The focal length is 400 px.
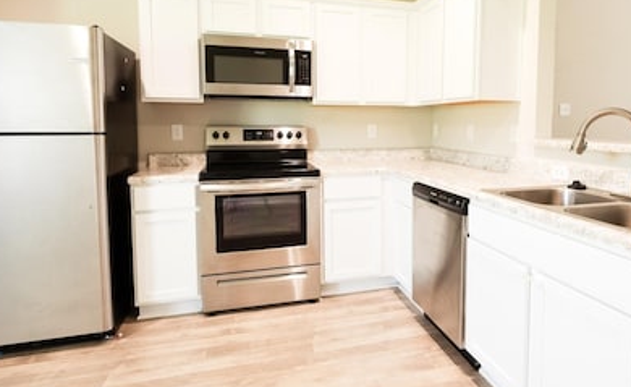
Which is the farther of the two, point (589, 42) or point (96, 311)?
point (589, 42)

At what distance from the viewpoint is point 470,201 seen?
6.40 ft

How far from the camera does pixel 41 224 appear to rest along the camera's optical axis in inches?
94.2

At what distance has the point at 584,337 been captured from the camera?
1.30 meters

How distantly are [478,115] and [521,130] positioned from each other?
1.71 feet

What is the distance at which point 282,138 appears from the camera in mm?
3221

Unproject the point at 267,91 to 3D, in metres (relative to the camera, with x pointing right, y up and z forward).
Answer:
(-0.32, 0.75, 2.91)

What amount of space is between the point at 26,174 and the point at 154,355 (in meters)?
1.18

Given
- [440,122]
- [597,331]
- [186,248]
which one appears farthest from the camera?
[440,122]

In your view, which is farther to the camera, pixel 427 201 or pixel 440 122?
pixel 440 122

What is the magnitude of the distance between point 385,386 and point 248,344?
857 millimetres

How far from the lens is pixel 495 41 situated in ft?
7.40

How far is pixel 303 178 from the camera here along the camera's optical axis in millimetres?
2757

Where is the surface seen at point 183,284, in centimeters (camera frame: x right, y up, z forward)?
(-81, -56, 279)

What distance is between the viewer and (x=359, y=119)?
3.48 metres

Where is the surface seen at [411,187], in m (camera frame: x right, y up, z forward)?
(0.65, 0.05, 2.60)

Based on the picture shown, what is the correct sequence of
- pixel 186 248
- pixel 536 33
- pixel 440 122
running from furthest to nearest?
pixel 440 122 → pixel 186 248 → pixel 536 33

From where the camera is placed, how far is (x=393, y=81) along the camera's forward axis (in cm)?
318

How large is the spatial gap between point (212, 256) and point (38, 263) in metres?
0.89

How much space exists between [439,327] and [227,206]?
1.50m

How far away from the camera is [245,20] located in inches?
114

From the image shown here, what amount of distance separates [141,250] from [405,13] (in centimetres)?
258

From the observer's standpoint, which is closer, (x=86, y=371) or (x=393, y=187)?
(x=86, y=371)
